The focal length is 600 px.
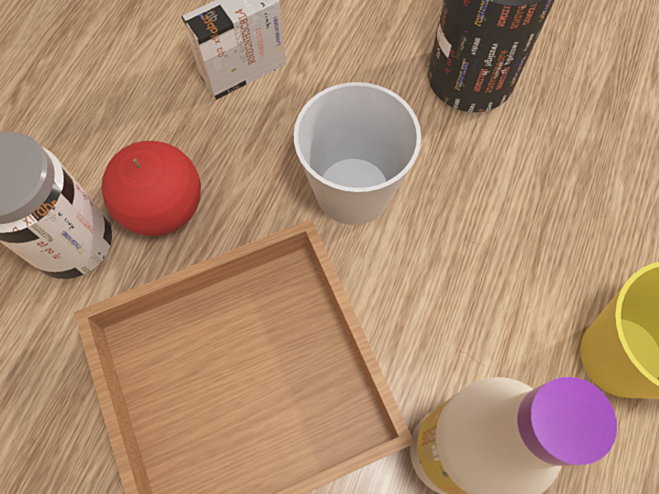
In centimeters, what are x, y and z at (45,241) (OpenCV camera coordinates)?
(-19.3, -0.4, 40.6)

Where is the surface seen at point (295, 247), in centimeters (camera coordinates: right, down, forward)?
(-2.7, 0.0, 47.0)

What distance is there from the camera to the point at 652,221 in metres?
0.490

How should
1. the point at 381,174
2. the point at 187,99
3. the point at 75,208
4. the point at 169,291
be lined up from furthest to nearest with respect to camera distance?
the point at 187,99 → the point at 381,174 → the point at 169,291 → the point at 75,208

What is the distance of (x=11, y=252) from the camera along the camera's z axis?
0.483 m

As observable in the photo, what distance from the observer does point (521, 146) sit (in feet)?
1.695

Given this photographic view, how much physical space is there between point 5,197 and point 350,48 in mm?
328

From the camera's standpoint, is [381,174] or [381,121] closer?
[381,121]

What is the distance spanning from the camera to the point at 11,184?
1.217ft

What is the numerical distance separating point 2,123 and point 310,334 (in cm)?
33.5

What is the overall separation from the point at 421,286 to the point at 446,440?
0.189 metres

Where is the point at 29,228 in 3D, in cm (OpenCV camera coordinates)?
(-19.4, -1.2, 38.4)

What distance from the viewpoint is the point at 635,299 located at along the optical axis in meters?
0.424

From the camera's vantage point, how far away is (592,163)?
1.673 ft

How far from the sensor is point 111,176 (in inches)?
17.19

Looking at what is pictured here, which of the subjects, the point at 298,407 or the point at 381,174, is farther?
the point at 381,174

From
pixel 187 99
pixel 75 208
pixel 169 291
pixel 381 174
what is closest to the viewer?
pixel 75 208

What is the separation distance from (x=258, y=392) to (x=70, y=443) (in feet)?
0.455

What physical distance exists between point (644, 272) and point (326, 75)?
1.032 ft

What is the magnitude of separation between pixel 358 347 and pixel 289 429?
0.079 m

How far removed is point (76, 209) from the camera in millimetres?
414

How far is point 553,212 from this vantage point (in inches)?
19.42
